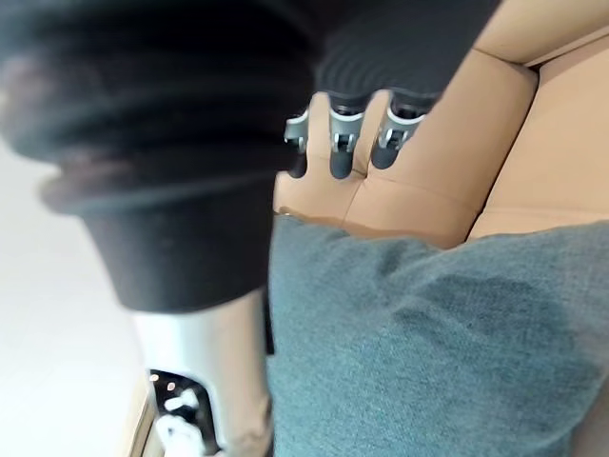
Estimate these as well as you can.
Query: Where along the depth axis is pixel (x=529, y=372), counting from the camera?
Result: around 13.5cm
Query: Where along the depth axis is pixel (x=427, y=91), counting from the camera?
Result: around 8.3cm
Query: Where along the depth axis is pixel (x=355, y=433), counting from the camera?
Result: around 15.4cm
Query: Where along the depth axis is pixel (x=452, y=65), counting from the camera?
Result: around 7.8cm
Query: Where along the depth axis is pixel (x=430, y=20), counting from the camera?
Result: around 6.1cm
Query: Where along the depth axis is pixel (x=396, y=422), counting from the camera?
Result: around 14.5cm
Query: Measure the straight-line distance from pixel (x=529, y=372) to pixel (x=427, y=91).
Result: around 13.9cm
